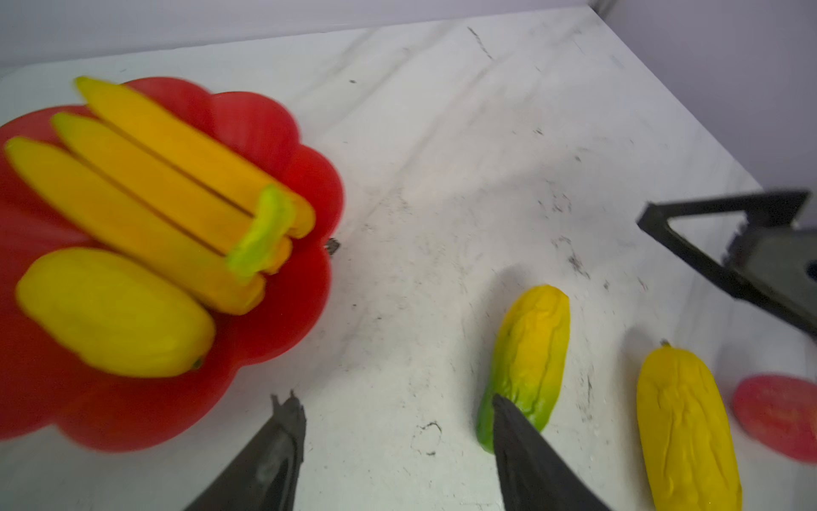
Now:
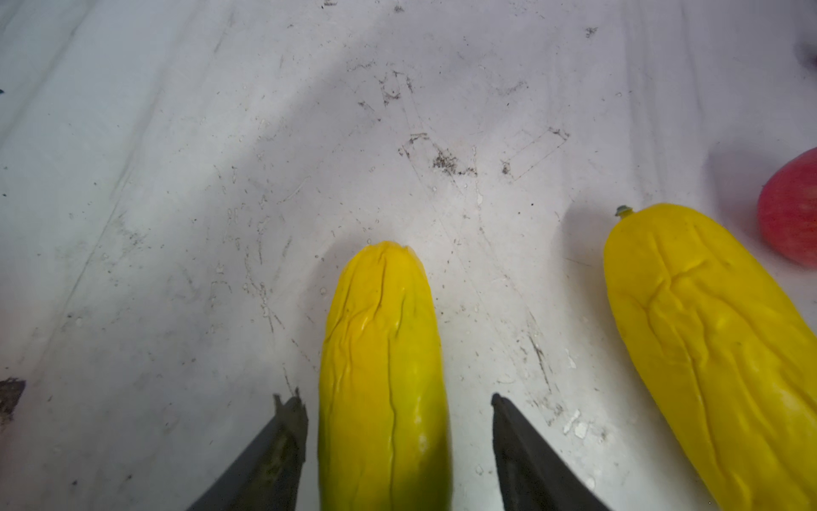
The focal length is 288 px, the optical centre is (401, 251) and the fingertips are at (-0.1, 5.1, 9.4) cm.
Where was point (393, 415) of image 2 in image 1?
[548, 357]
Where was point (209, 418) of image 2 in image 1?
[421, 315]
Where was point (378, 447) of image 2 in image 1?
[539, 366]
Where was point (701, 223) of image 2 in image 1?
[702, 367]
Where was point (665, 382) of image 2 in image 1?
[653, 427]
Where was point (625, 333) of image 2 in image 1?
[641, 398]
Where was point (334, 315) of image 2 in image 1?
[525, 305]
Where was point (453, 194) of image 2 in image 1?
[573, 281]
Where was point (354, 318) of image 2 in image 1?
[539, 311]
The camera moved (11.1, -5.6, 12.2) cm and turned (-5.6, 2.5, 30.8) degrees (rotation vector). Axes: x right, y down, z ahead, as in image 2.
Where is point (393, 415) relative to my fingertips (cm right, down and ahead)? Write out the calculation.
Same point in image 1: (548, 357)
Lens distortion: small
Without the rotation = (548, 357) rotated by (5.6, -2.5, -30.8) degrees = (555, 243)
Shift in y = 243 − 415 = -172 px
Pixels from centre = 243 − 251 = -8 px
Depth = (focal length × move down − pixels from centre × move ahead) / shift = (288 × (-5.6) − (-8) × 12.2) / (-172) = (-1612.8 − (-97.6)) / (-172) = -1515.2 / (-172) = 8.8 cm
Right of the camera ≈ -0.3 cm
Down from the camera ≈ 4.7 cm
Offset = (right, down, depth) − fingertips = (-0.3, 4.7, 8.8) − (-0.1, 5.1, 9.4) = (-0.2, -0.4, -0.6) cm
If I closed now, would that point be between the fingertips? yes
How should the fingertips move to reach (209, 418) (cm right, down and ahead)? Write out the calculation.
Same point in image 1: (421, 315)
Lens distortion: small
Without the rotation = (421, 315) rotated by (5.6, -2.5, -30.8) degrees = (431, 272)
Shift in x = 431 − 209 = 222 px
Pixels from centre = 431 − 401 = 30 px
Depth = (focal length × move right − pixels from centre × move ahead) / shift = (288 × 11.1 − 30 × 12.2) / 222 = (3196.8 − 366) / 222 = 2830.8 / 222 = 12.8 cm
Right of the camera ≈ -8.6 cm
Down from the camera ≈ 7.0 cm
Offset = (right, down, depth) − fingertips = (-8.6, 7.0, 12.8) − (-0.1, 5.1, 9.4) = (-8.5, 1.9, 3.4) cm
If I closed now, would that point be between the fingertips? no
